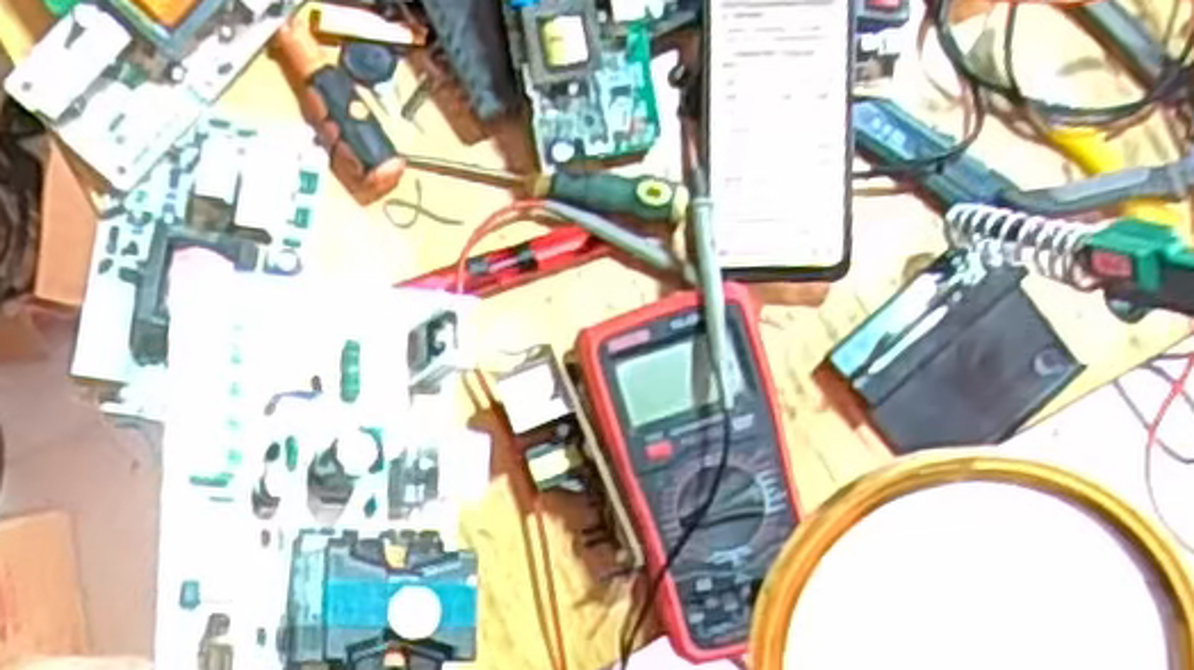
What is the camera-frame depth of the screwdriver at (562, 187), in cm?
74.2
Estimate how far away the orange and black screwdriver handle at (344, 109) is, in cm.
73.2
